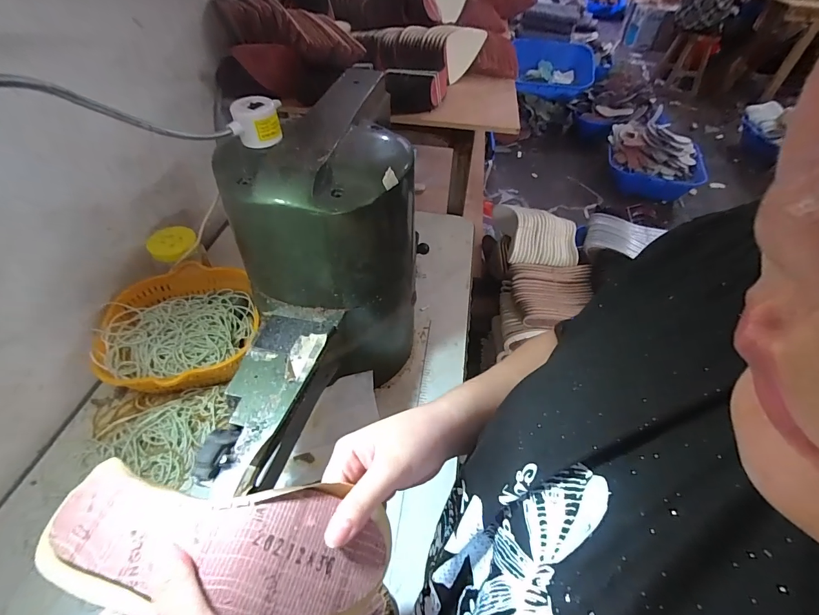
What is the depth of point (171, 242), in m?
0.601
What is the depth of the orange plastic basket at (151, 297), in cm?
55.1
